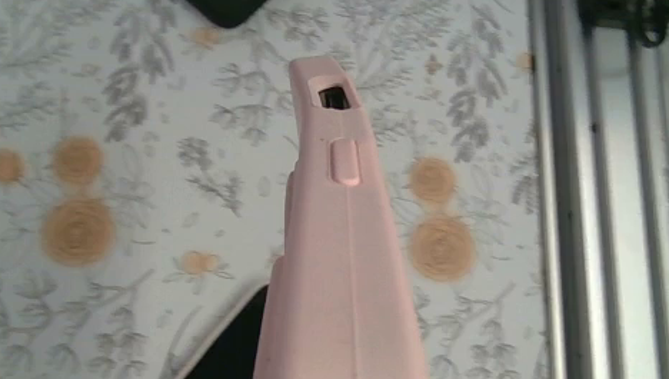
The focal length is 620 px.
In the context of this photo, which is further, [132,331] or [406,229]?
[406,229]

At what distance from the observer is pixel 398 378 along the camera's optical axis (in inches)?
2.41

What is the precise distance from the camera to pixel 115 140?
0.35m

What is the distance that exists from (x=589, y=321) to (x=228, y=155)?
0.23 metres

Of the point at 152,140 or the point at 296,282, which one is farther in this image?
the point at 152,140

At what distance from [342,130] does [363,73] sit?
29.2 cm

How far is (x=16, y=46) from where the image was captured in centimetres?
36.1

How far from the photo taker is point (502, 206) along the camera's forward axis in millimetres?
369

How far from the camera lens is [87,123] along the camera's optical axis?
35.3cm

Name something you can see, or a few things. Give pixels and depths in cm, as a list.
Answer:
- phone case (345, 346): 6.3 cm
- rail (629, 319): 35.5 cm

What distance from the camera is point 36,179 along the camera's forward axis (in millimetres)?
340

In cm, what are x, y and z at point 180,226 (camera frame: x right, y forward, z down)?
(-8.6, 34.2, 2.1)

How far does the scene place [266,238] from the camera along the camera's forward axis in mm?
346

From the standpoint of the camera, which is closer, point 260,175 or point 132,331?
point 132,331

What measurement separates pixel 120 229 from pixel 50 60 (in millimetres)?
110

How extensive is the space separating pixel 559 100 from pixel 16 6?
335 millimetres

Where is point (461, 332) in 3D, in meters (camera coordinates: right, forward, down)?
(0.071, 0.344, 0.080)

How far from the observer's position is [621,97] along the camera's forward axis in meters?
0.40
